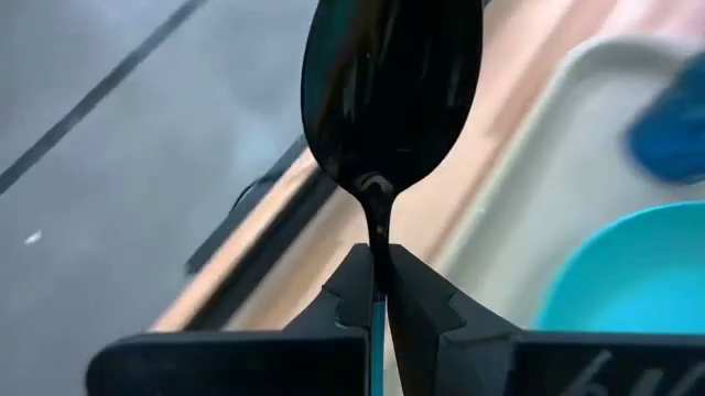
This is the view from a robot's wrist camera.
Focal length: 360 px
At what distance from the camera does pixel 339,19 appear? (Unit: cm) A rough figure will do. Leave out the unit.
8
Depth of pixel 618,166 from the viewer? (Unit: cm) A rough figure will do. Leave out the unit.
27
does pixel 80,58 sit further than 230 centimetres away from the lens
no
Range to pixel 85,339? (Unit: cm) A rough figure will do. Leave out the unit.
117
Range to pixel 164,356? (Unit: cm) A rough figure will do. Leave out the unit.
3
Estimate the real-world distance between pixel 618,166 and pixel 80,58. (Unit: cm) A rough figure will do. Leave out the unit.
196
